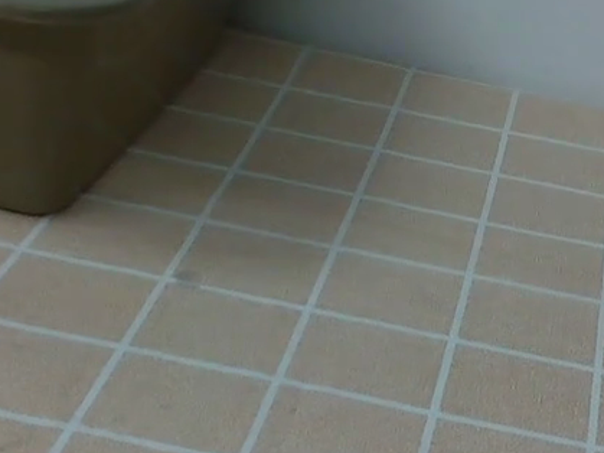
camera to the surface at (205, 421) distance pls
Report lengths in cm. 37.4
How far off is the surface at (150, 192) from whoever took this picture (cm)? 48.3
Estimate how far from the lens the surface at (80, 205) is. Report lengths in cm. 46.9
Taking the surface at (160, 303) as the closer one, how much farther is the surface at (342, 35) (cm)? 18.9
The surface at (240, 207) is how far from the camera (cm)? 47.9
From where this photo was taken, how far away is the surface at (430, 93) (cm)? 58.2
